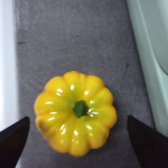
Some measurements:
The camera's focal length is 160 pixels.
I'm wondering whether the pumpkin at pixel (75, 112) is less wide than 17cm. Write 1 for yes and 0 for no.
1

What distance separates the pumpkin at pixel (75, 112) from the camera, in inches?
5.5in

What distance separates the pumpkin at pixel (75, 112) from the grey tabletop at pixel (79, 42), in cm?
11.0cm

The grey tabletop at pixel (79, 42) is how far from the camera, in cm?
21.2cm

